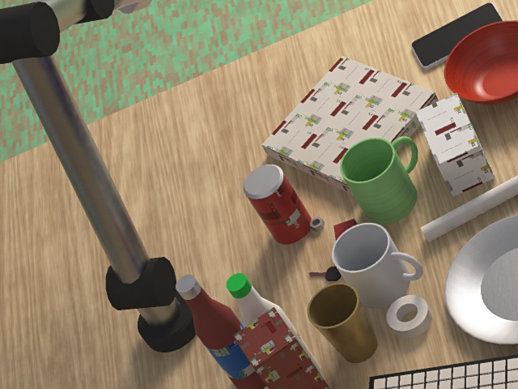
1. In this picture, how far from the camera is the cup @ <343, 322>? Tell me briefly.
It's roughly 2.25 m from the lens.
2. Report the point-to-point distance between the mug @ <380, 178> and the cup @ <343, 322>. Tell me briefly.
My estimate is 0.26 m.
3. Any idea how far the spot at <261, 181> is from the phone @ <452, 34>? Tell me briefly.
Close to 0.44 m.
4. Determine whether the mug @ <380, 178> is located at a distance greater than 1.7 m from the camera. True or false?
true
